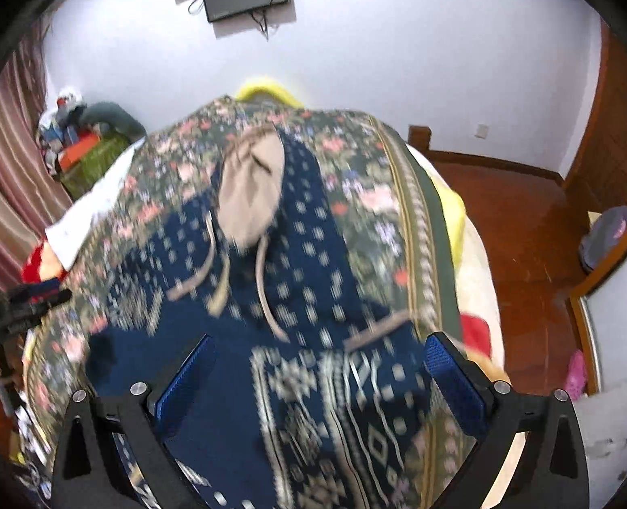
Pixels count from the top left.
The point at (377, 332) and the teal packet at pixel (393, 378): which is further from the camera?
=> can't see any teal packet
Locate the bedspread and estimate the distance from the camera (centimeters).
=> (370, 191), 34.5 centimetres
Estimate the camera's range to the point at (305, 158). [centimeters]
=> 35.1 centimetres
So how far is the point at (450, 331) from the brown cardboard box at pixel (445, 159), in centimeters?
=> brown cardboard box not found
